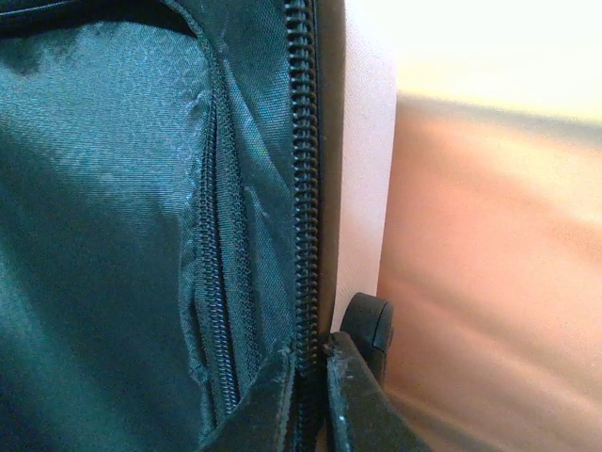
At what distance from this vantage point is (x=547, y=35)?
0.18 m

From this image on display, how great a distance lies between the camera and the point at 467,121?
0.21 metres

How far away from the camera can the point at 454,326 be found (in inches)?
9.08

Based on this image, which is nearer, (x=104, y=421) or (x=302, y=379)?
(x=302, y=379)

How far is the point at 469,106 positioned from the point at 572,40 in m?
0.05

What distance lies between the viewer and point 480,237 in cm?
21.3

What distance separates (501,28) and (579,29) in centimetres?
3.4

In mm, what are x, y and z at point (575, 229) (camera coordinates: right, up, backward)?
(144, 0, -192)

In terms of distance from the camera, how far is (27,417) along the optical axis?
202 mm

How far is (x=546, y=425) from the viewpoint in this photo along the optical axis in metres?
0.22

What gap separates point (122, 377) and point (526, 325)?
0.22 meters

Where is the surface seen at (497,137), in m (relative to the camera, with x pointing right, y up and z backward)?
(0.108, 0.051, -0.201)

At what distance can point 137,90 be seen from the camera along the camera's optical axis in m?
0.15

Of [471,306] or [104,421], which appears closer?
[104,421]

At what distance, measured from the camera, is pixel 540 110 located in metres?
0.19

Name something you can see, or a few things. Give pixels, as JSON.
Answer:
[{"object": "zipper band", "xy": [303, 188]}]

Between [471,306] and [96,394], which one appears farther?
[471,306]

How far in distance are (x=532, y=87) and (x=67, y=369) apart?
286 mm
